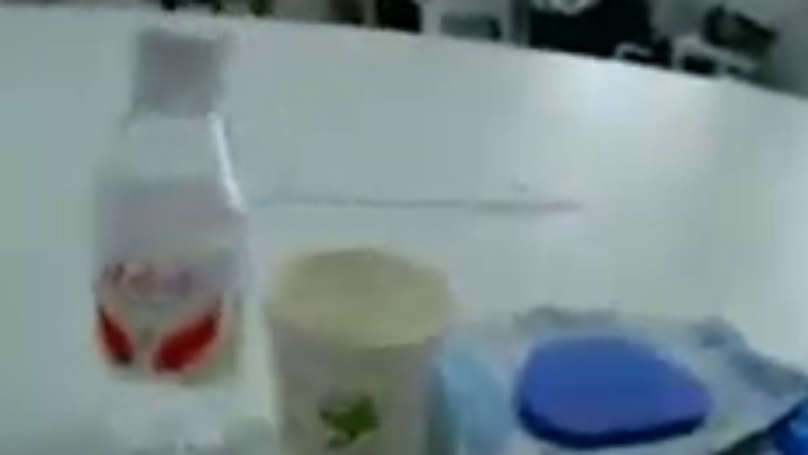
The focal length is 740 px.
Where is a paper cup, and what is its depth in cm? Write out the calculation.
Position in the image: (358, 369)
Edges: (275, 355), (423, 382)
Size in the image = √((423 − 275)² + (382 − 355)²) = 150 px
True size ≈ 5.5 cm
Distance = focal length × true size / size in the image = 740 × 5.5 / 150 = 27.1 cm
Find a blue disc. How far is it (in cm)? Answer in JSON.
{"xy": [603, 397], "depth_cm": 36.7}
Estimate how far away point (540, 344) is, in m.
0.393
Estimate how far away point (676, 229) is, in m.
0.630
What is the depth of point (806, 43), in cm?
217.3
